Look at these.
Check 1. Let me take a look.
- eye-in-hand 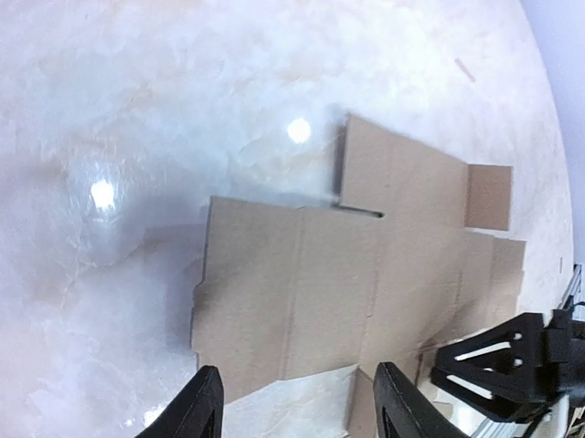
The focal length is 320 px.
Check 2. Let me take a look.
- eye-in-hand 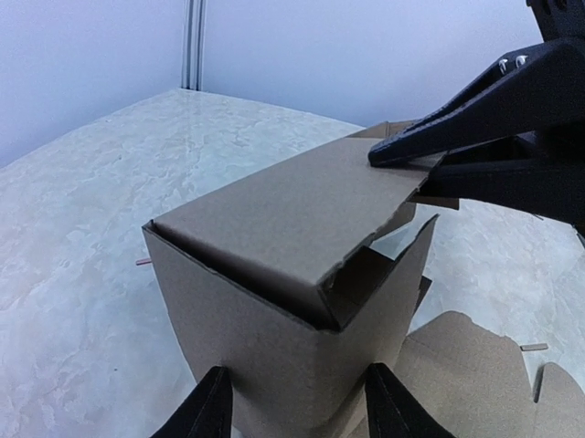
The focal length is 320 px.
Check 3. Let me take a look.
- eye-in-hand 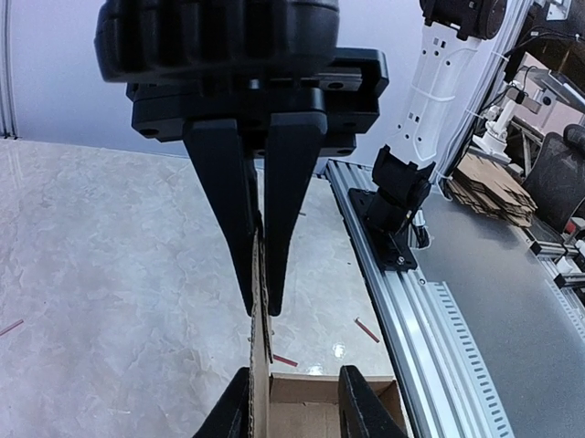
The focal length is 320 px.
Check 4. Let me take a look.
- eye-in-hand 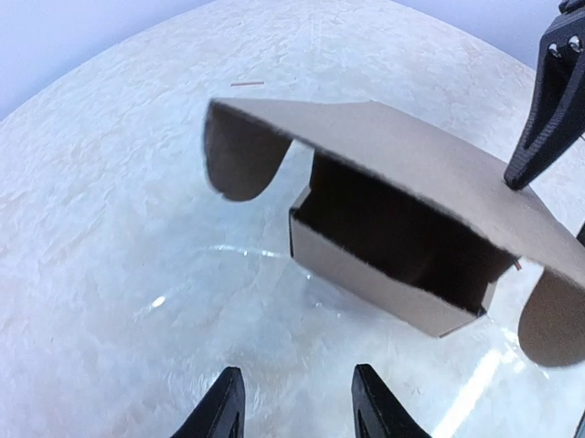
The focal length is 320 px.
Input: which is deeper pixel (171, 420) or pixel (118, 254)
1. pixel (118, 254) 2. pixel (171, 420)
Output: 1
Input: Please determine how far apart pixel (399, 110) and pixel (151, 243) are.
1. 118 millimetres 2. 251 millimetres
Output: 2
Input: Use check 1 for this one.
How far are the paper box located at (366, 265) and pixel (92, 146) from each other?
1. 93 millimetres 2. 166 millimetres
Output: 2
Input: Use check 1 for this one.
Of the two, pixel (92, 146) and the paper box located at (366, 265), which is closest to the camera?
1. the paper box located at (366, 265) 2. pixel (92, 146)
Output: 2
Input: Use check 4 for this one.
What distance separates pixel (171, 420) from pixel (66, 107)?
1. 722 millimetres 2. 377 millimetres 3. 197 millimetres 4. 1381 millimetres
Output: 2
